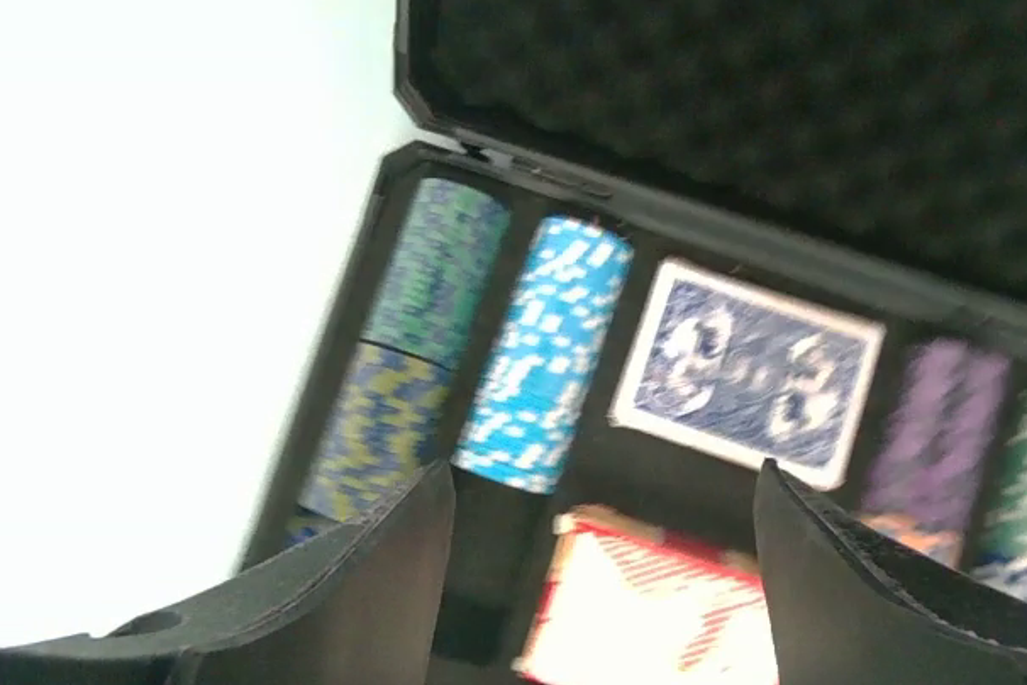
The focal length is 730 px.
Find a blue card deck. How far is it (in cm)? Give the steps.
Position in the image: (749, 370)
Edges: (636, 340), (861, 409)
Apparent size = √((861 − 636)² + (409 − 340)²) = 235 px
Physical size ≈ 9.1 cm
Distance = focal length × physical size / apparent size = 730 × 9.1 / 235 = 28.3 cm
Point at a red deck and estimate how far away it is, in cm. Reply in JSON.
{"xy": [656, 624], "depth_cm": 27.3}
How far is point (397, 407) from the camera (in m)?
0.275
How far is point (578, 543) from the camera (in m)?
0.276
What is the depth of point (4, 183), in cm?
34.8
